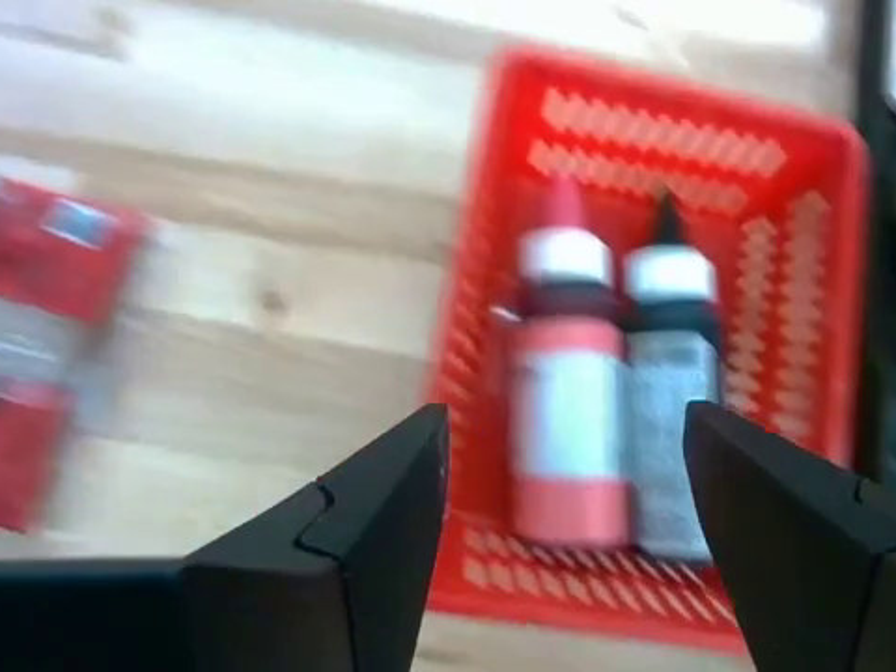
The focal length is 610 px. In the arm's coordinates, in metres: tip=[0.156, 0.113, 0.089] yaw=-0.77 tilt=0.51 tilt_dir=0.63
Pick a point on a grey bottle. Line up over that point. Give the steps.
Grey bottle: at (671, 381)
Spot straight below the gripper: (539, 429)
Error right in the image ≈ 0.041 m
Error up in the image ≈ 0.014 m
Image right, in the arm's axes = (cos(yaw), sin(yaw)) = (cos(-0.77), sin(-0.77)) = (0.718, -0.696)
Image up, in the arm's axes = (-sin(yaw), cos(yaw)) = (0.696, 0.718)
Move = error right · image right + error up · image up = 0.041 · (0.718, -0.696) + 0.014 · (0.696, 0.718) = (0.039, -0.018) m
New position = tip + move = (0.156, 0.113) + (0.039, -0.018) = (0.195, 0.095) m
Length of the move = √(0.039² + (-0.018)²) = 0.043 m
Lined up before the move (within 0.02 m)? 0.043 ≥ 0.02, so no
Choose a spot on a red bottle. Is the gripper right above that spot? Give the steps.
Red bottle: at (562, 381)
Spot straight below the gripper: (539, 429)
Error right in the image ≈ 0.007 m
Error up in the image ≈ 0.013 m
Image right, in the arm's axes = (cos(yaw), sin(yaw)) = (cos(-0.77), sin(-0.77)) = (0.718, -0.696)
Image up, in the arm's axes = (-sin(yaw), cos(yaw)) = (0.696, 0.718)
Move = error right · image right + error up · image up = 0.007 · (0.718, -0.696) + 0.013 · (0.696, 0.718) = (0.014, 0.004) m
New position = tip + move = (0.156, 0.113) + (0.014, 0.004) = (0.170, 0.117) m
Length of the move = √(0.014² + 0.004²) = 0.015 m
Lined up (within 0.02 m)? 0.015 < 0.02, so yes
